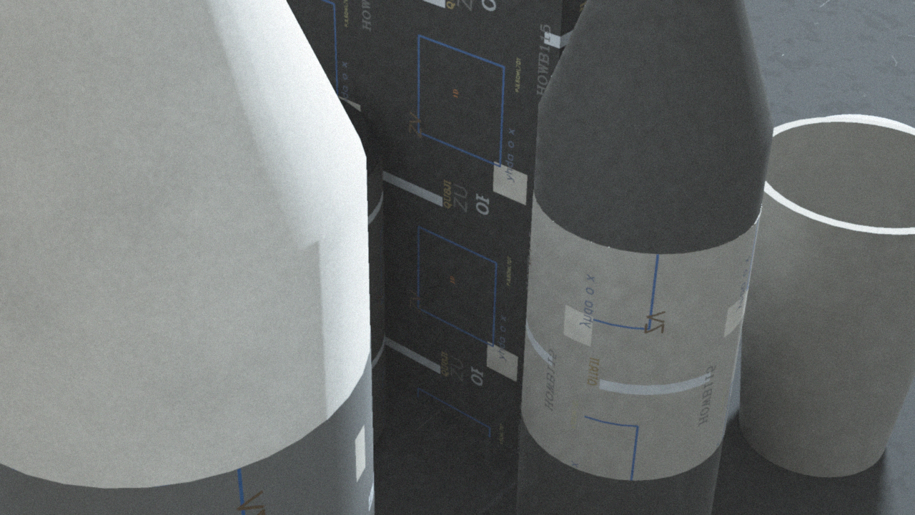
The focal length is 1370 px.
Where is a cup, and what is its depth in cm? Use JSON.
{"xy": [831, 296], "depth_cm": 39.4}
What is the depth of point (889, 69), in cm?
69.3
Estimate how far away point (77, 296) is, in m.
0.20
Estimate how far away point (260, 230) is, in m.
0.20
